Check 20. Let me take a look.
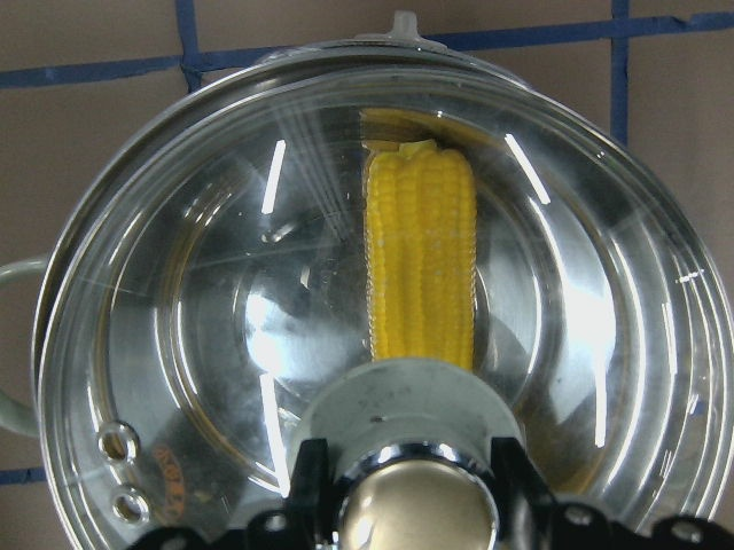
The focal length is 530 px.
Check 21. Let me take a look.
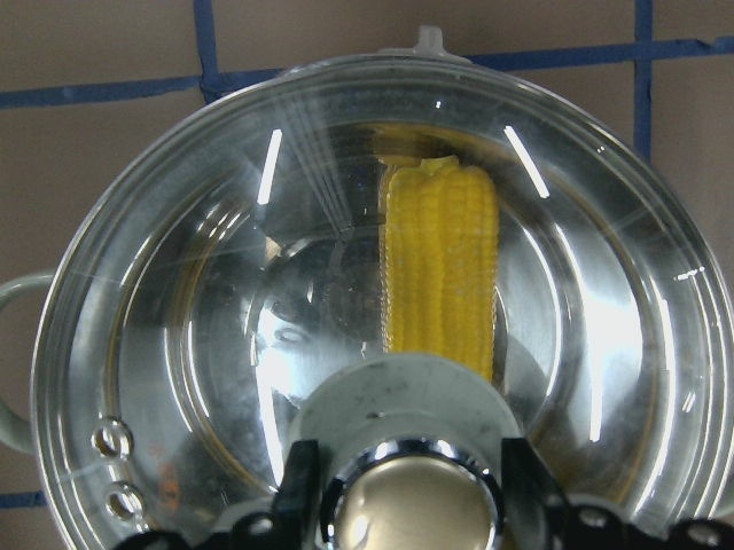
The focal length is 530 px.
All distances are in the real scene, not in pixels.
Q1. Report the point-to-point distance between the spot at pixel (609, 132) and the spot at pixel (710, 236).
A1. approx. 184 mm

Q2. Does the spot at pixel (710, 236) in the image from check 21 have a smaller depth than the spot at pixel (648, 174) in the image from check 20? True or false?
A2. false

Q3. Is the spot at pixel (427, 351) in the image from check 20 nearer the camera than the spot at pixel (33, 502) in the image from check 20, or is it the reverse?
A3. the spot at pixel (427, 351) in the image from check 20

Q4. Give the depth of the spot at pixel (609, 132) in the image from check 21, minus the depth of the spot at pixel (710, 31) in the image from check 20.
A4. -122 mm

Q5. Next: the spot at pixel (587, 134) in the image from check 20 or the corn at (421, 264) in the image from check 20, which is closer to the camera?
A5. the spot at pixel (587, 134) in the image from check 20

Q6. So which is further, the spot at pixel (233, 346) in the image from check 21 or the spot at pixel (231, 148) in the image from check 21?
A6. the spot at pixel (233, 346) in the image from check 21

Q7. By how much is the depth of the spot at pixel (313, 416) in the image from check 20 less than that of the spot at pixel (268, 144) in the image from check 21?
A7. 44 mm

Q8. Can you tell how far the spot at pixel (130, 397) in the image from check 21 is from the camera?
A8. approx. 203 mm

